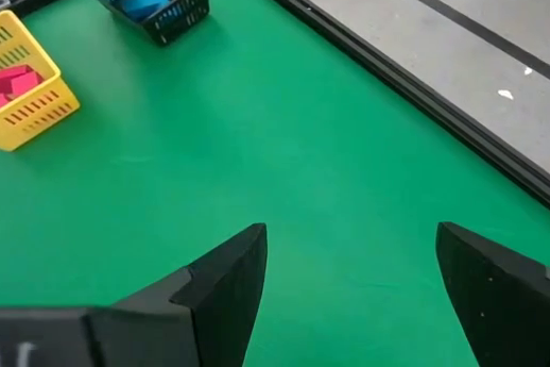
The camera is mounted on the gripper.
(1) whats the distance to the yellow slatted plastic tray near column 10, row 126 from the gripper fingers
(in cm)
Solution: 42.1 centimeters.
